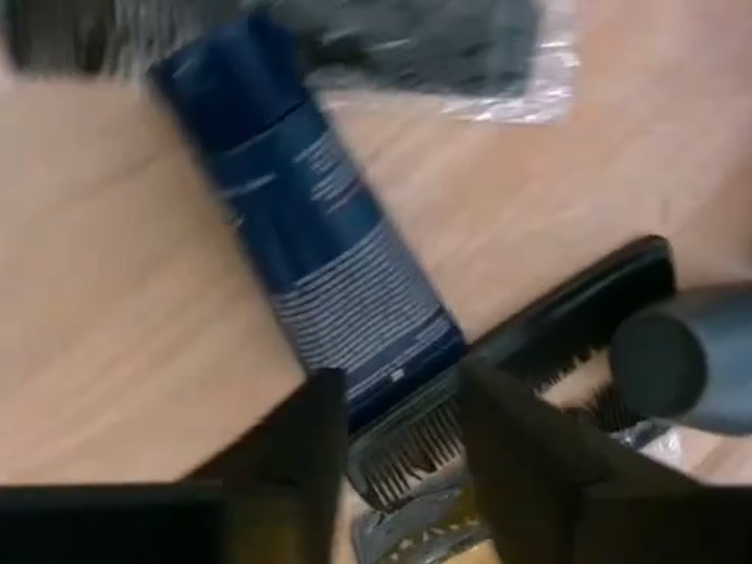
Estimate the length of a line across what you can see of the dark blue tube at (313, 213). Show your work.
True span ~ 3.1 cm
Edges: (246, 252), (366, 184)
Span in pixels = sqrt((366 - 246)**2 + (252 - 184)**2) = 138 px
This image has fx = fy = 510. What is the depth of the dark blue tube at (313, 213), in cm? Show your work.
Depth = focal length * true span / span in pixels = 510 * 3.1 / 138 = 11.5 cm
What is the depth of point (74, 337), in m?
0.116
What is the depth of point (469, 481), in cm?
15.9
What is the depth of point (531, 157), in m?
0.145
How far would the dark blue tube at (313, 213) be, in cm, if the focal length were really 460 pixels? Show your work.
Depth = focal length * true span / span in pixels = 460 * 3.1 / 138 = 10.3 cm
